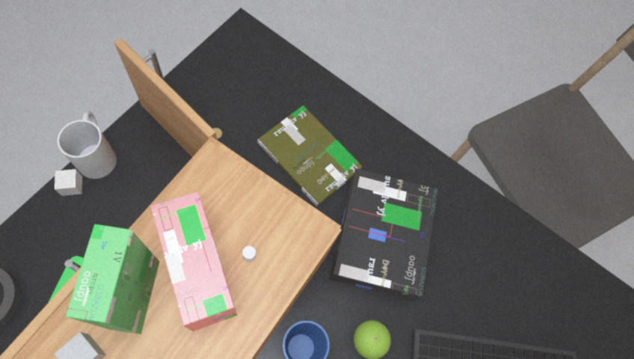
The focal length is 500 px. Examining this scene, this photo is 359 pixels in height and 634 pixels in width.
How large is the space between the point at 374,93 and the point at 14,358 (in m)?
1.609

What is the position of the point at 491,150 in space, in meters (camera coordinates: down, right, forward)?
(-0.083, 0.504, 1.434)

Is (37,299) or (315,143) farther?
(315,143)

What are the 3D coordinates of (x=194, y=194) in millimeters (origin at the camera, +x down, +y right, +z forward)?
(20, -156, 634)

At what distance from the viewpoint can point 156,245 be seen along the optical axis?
27.36 inches

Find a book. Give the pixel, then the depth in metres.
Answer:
[309,155], 0.981 metres

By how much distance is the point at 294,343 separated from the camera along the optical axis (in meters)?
0.862

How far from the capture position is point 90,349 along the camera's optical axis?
60.5 centimetres

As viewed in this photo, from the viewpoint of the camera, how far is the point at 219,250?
702mm

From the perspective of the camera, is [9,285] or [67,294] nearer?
[67,294]

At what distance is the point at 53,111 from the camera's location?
1.823 metres

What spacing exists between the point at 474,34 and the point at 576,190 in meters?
1.000

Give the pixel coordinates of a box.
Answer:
[385,235]

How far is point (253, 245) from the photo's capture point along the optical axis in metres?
0.710

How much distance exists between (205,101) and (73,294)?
58.3 cm

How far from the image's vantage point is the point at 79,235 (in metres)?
0.893

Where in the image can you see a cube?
(68, 182)

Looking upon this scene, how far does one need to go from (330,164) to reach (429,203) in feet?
0.674

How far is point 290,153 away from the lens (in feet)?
3.209

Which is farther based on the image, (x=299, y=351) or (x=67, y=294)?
(x=299, y=351)
